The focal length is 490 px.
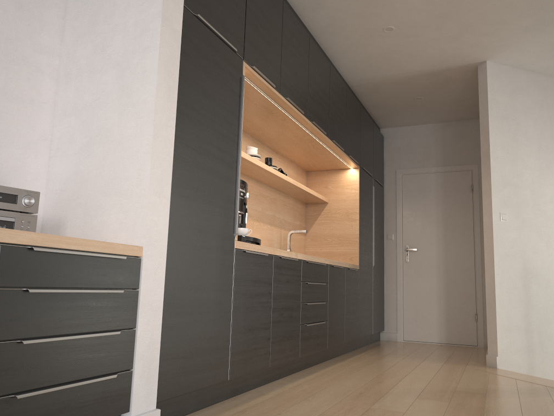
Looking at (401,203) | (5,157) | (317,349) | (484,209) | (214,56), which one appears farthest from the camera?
(401,203)

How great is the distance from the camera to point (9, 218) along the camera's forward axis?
1.71m

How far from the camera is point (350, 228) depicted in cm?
509

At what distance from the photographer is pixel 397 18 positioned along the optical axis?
3.80 meters

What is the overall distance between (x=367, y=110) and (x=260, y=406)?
4.11 meters

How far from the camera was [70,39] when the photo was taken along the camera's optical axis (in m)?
2.35

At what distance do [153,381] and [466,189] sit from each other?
4.84 metres

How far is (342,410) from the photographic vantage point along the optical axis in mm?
2464

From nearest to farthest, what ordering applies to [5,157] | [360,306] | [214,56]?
1. [5,157]
2. [214,56]
3. [360,306]

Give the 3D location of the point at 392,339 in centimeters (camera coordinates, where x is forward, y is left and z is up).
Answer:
(591, -141, -160)

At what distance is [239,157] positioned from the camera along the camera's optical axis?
2.73 metres

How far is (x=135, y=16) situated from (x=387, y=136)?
465 cm

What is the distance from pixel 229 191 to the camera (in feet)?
8.59

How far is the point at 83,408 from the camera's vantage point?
1660mm

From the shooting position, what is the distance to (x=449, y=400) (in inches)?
109

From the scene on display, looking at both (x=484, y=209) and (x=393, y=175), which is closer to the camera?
(x=484, y=209)

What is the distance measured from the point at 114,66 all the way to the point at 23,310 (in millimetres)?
1199

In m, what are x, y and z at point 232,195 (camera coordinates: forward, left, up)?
(2.64, 0.24, 0.07)

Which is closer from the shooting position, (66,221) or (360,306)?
(66,221)

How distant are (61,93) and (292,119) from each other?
5.98 feet

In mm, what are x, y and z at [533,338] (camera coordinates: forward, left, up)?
(4179, -2210, -1124)

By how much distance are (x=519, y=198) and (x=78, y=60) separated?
3.77 m
